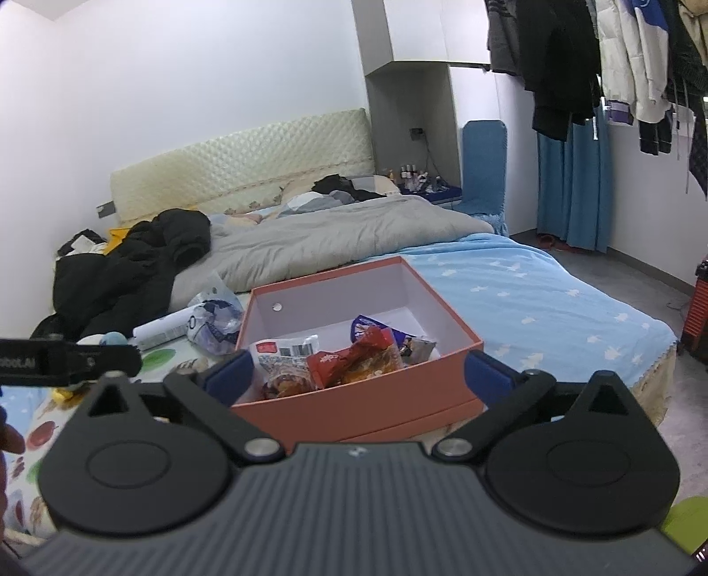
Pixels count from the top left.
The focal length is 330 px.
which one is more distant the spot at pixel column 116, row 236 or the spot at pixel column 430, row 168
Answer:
the spot at pixel column 430, row 168
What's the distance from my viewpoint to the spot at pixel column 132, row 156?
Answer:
1.72 m
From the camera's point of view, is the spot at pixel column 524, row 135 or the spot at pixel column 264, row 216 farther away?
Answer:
the spot at pixel column 524, row 135
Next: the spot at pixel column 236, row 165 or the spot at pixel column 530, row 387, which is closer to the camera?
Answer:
the spot at pixel column 530, row 387
